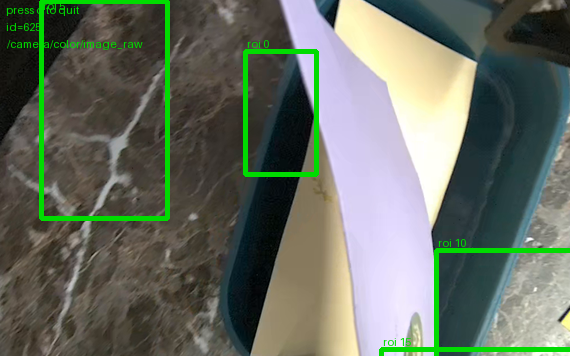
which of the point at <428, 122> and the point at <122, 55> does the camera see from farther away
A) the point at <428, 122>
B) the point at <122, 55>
B) the point at <122, 55>
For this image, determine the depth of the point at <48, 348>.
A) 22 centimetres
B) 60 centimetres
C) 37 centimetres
C) 37 centimetres
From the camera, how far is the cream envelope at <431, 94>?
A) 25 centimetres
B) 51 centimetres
A) 25 centimetres
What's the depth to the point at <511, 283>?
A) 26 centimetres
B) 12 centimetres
A) 26 centimetres
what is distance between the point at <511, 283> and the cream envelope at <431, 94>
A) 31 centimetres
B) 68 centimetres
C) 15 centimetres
C) 15 centimetres
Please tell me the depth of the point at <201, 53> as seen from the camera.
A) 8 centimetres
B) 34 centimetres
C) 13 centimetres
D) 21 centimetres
B) 34 centimetres
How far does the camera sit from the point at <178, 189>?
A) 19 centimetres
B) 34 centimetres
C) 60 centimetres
B) 34 centimetres
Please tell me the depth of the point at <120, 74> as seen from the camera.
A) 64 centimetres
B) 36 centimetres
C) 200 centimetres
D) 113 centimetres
B) 36 centimetres
